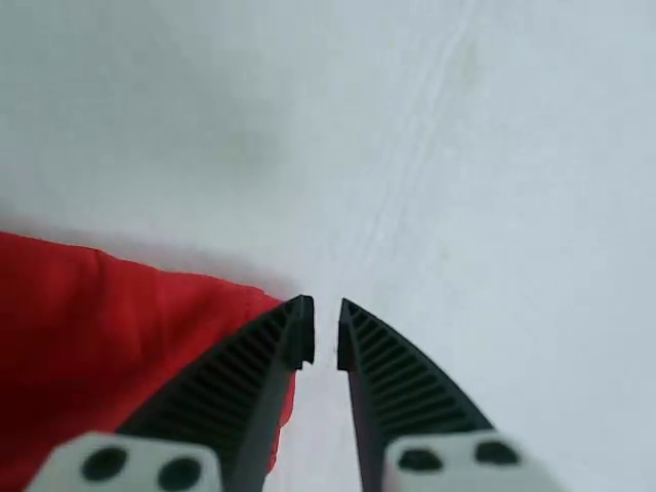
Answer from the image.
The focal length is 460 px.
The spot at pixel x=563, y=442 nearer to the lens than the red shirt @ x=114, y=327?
No

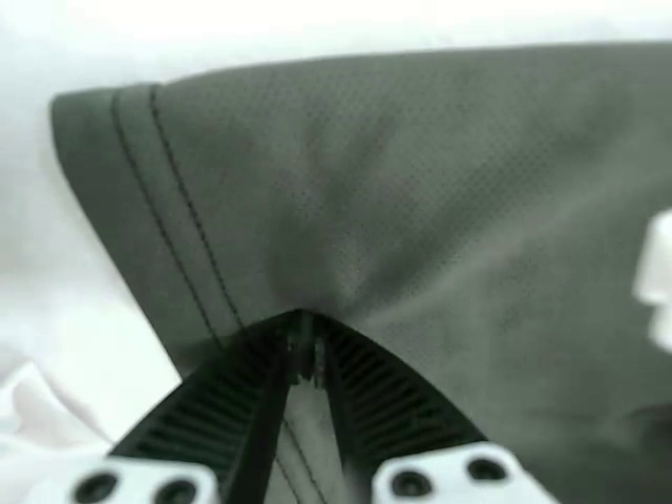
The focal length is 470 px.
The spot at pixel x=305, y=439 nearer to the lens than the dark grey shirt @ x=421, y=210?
No

